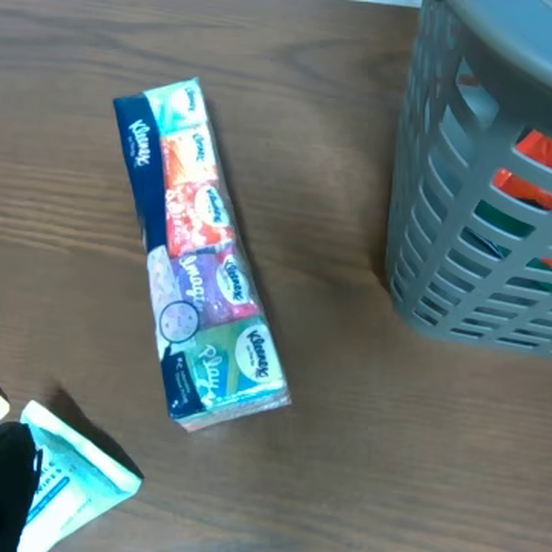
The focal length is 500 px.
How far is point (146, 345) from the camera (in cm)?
36.9
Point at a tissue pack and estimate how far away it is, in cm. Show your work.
Location: (216, 350)
Edges: (147, 266), (239, 241)
Apparent span = sqrt((239 - 147)^2 + (266 - 241)^2) = 95 px
Real span ≈ 6.4 cm
Distance = focal length * real span / apparent span = 500 * 6.4 / 95 = 33.7 cm
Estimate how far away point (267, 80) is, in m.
0.490
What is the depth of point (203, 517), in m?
0.319
